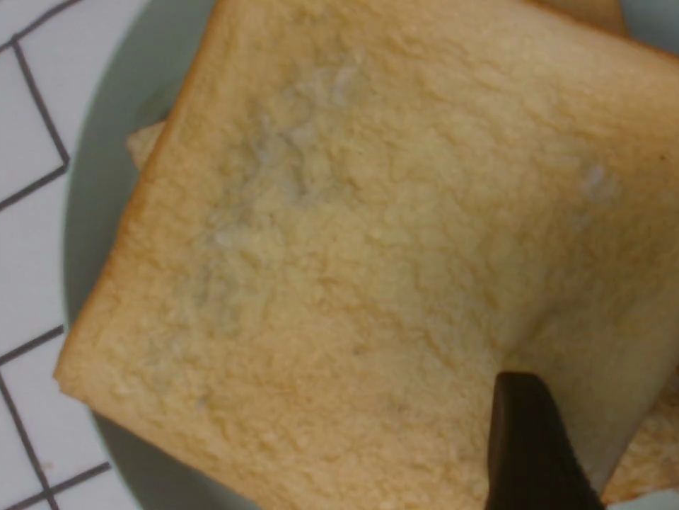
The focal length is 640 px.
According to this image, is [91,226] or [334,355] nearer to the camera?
[334,355]

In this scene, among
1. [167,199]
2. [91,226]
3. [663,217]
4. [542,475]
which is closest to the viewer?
[542,475]

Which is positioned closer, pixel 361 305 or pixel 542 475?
pixel 542 475

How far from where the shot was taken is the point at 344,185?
12.1 centimetres

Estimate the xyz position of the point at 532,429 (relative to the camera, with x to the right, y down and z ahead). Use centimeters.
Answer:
(2.8, 2.5, 9.0)

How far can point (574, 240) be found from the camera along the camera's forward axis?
11.1cm

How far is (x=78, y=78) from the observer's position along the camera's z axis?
0.196 m

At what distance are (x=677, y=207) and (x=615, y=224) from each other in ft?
0.034

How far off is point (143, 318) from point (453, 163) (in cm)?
6.9

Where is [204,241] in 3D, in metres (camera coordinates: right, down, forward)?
(-0.027, -0.003, 0.128)

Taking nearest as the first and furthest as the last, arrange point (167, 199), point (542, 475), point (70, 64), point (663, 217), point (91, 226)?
point (542, 475) → point (663, 217) → point (167, 199) → point (91, 226) → point (70, 64)

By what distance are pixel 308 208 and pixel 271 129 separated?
1.7 cm

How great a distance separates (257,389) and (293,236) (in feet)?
0.103

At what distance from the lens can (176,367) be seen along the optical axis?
0.131 metres

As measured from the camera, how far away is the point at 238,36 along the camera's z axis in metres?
0.124

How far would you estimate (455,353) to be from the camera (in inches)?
4.59

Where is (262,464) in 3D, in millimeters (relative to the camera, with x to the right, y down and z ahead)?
(-15, 41, 127)

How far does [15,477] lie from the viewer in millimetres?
201

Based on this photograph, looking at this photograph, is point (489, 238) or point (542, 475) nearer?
point (542, 475)

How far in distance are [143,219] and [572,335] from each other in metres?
0.086

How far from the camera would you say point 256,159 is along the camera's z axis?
125 millimetres

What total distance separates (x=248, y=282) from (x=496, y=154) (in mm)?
53

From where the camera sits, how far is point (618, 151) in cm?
10.9
